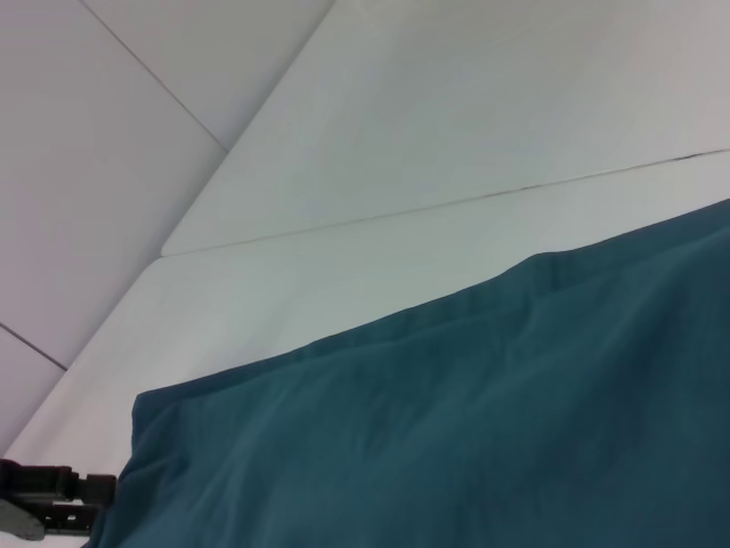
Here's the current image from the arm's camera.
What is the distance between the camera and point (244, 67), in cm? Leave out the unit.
108.9

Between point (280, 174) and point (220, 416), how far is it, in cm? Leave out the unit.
37.1

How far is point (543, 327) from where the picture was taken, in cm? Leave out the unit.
38.7

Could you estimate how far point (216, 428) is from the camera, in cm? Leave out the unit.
53.8

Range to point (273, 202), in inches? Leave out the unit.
30.9

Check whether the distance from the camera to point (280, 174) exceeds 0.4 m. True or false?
true

